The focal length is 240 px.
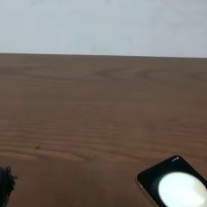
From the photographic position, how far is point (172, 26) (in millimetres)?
565

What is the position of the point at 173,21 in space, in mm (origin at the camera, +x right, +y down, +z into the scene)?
(167, -195, 558)

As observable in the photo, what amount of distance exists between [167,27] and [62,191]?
1.464 feet

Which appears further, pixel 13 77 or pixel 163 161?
pixel 13 77

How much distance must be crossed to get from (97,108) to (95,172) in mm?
138

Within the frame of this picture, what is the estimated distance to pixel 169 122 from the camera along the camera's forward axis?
38.6 centimetres

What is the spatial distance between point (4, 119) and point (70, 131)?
0.372 ft

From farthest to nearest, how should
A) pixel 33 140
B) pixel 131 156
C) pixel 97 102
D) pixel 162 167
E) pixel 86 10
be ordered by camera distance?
1. pixel 86 10
2. pixel 97 102
3. pixel 33 140
4. pixel 131 156
5. pixel 162 167

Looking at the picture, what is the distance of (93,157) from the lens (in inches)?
12.93

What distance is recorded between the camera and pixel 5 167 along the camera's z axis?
0.317 metres

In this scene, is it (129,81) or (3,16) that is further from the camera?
(3,16)

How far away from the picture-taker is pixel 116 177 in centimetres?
29.9

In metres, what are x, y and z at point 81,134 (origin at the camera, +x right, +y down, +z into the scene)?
(-0.031, 0.046, 0.367)

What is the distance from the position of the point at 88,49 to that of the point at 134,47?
0.377ft

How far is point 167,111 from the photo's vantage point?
410 millimetres

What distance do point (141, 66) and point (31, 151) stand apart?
1.081 ft

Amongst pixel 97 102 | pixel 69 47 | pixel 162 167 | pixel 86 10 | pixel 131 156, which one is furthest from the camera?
pixel 69 47

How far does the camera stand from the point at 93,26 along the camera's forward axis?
1.901 feet

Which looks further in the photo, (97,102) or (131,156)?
(97,102)

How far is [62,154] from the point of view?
333mm

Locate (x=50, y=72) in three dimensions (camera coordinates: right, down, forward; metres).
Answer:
(-0.115, -0.069, 0.541)

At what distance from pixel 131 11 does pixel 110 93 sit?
219 millimetres

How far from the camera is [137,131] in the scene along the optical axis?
0.370m
